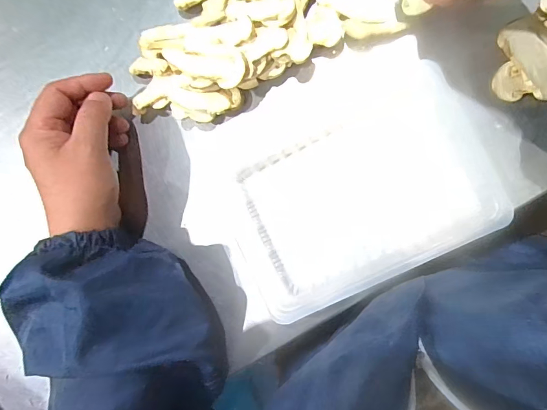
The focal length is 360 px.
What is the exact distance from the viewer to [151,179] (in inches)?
13.77

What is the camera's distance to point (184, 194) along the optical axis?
34.0 cm

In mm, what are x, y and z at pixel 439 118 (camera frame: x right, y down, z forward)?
(144, -76, 301)

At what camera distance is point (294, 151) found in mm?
314

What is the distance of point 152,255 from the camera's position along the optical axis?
295 millimetres

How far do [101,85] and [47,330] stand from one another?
0.666 feet

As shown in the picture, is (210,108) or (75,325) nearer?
(75,325)

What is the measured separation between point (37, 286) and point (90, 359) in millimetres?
61

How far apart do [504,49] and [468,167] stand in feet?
0.324

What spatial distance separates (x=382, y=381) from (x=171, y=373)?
0.539 feet

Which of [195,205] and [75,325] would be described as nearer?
[75,325]

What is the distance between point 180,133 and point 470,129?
0.258 m

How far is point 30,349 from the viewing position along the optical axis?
28.2 centimetres

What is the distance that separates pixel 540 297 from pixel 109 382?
280 mm

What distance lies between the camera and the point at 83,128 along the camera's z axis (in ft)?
0.973

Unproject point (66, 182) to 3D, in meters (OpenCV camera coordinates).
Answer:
(-0.154, -0.017, 0.286)

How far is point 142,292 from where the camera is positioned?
0.276 metres

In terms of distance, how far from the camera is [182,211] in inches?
13.37

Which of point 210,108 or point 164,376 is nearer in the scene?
point 164,376

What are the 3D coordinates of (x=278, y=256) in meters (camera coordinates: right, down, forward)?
(0.005, 0.046, 0.321)

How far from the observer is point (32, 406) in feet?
1.205
